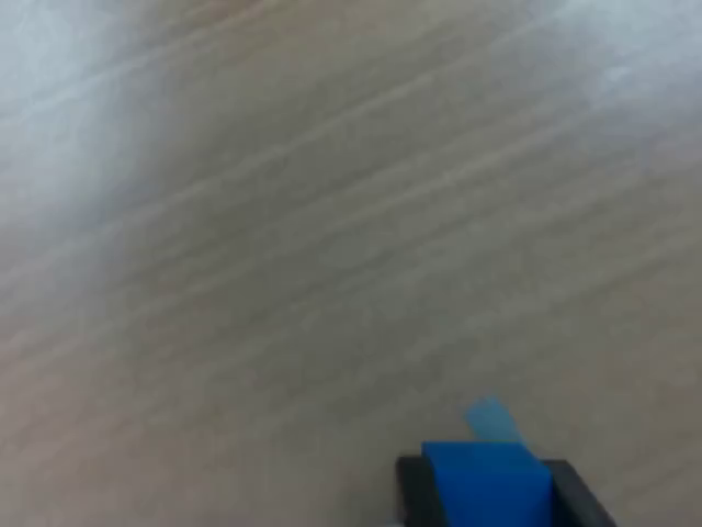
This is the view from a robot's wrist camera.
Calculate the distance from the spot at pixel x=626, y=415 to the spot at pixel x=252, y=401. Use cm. 10.0
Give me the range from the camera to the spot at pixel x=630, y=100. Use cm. 18.0
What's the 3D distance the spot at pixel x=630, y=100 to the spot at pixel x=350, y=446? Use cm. 11.9
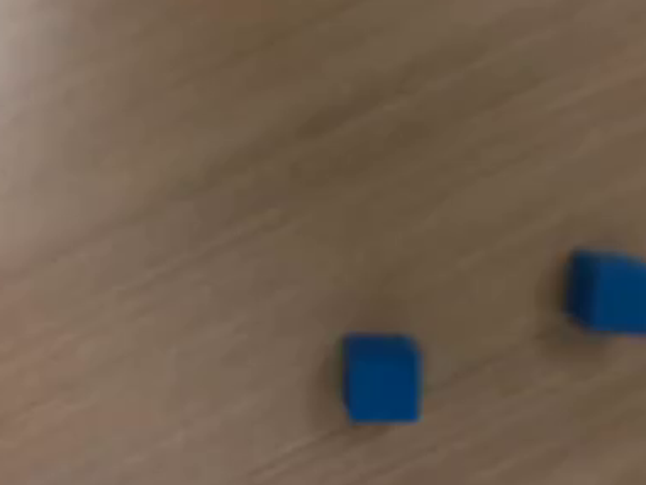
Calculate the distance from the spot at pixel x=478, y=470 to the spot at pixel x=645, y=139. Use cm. 14.1
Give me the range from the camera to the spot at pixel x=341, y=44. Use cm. 37.1
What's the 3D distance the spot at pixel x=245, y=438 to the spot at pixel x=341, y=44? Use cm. 15.0
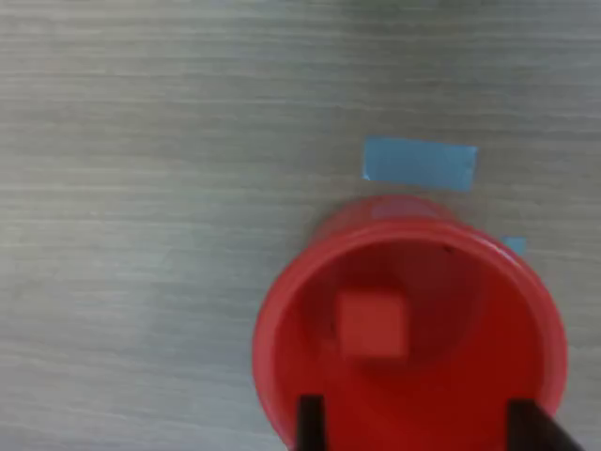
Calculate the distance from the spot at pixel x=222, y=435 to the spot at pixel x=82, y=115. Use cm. 16.1
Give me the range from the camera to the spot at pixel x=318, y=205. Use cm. 24.1
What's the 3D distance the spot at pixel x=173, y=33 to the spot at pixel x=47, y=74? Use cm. 5.6
